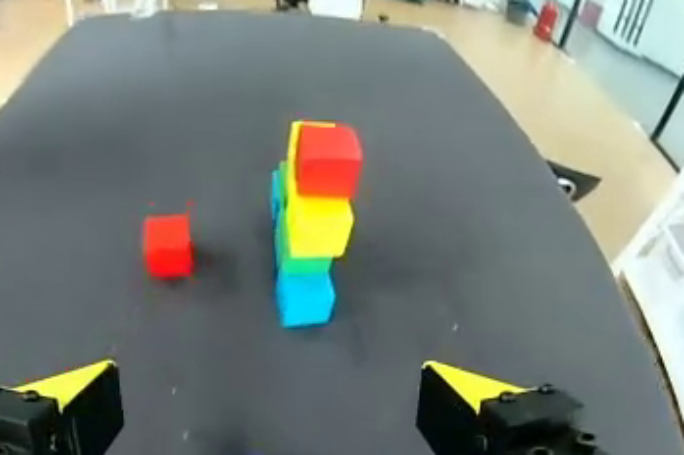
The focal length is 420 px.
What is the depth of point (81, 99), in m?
0.43
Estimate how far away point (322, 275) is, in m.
0.26
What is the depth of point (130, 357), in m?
0.24
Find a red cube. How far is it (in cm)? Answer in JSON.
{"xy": [165, 232], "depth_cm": 27.2}
